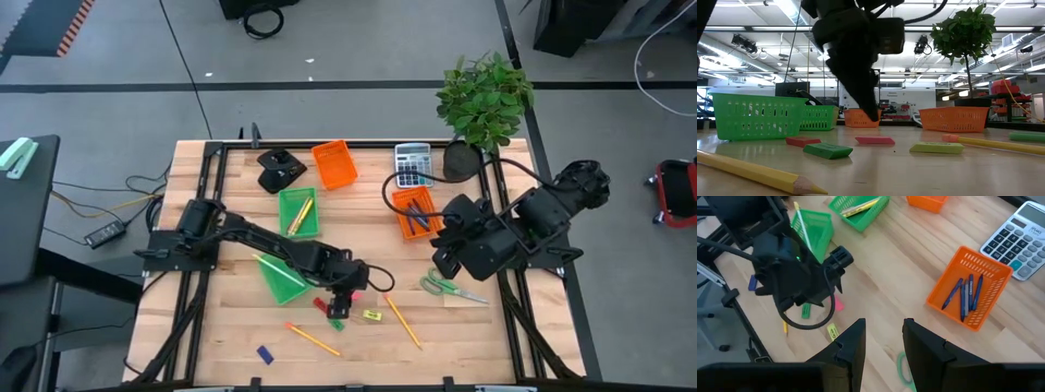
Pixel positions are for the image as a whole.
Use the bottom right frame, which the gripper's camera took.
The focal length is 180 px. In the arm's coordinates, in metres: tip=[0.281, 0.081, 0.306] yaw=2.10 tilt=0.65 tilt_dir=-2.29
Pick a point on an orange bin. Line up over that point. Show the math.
Orange bin: at (971, 286)
Where the gripper would land: (906, 336)
Offset right in the image ≈ 0.153 m
Offset up in the image ≈ 0.112 m
Image right, in the arm's axes = (cos(yaw), sin(yaw)) = (cos(2.10), sin(2.10)) = (-0.505, 0.863)
Image up, in the arm's axes = (-sin(yaw), cos(yaw)) = (-0.863, -0.505)
Move = offset right × image right + offset up × image up = 0.153 × (-0.505, 0.863) + 0.112 × (-0.863, -0.505) = (-0.174, 0.075) m
Goal = tip + move = (0.281, 0.081) + (-0.174, 0.075) = (0.107, 0.156) m
Length of the move = √((-0.174)² + 0.075²) = 0.189 m
Already lined up (within 0.02 m)? 0.189 ≥ 0.02, so no
